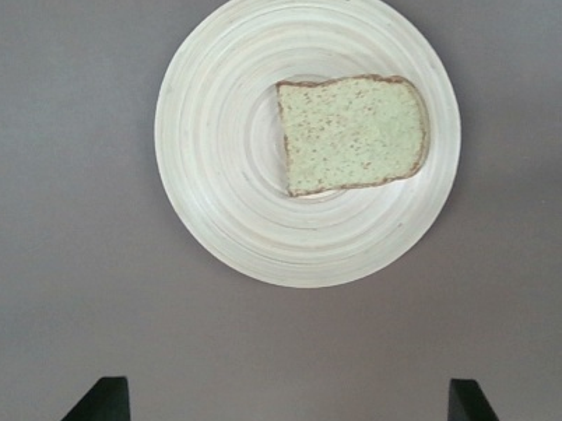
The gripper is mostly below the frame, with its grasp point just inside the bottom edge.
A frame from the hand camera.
> Tell me how much farther the gripper must advance to line up with the plate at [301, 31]. (in centimetres) Roughly is fine. Don't use digits.
thirty-nine centimetres
